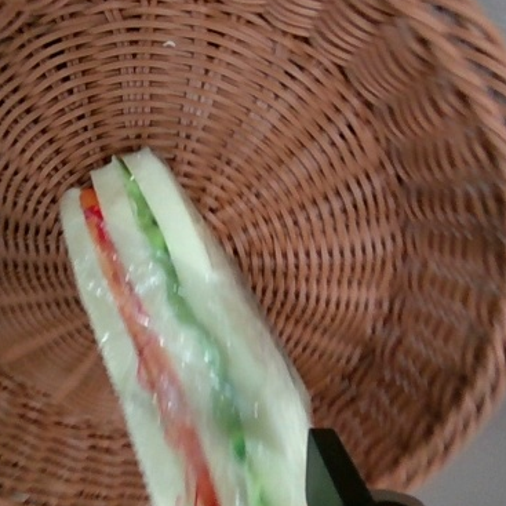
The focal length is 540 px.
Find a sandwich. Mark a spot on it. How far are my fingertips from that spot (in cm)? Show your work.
Where the fingertips would meet: pixel (154, 436), depth ≈ 16.3 cm
Sandwich: pixel (207, 385), depth ≈ 18.2 cm
Forward = object depth - fingertip depth = 18.2 - 16.3 = 1.9 cm
Right of the fingertips ≈ 1.7 cm
Down from the fingertips ≈ -1.2 cm
Distance = sqrt(forward^2 + right^2 + down^2) = sqrt(1.9^2 + 1.7^2 + (-1.2)^2) = 2.8 cm
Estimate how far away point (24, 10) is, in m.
0.200
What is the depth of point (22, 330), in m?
0.266
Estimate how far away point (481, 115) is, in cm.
16.4
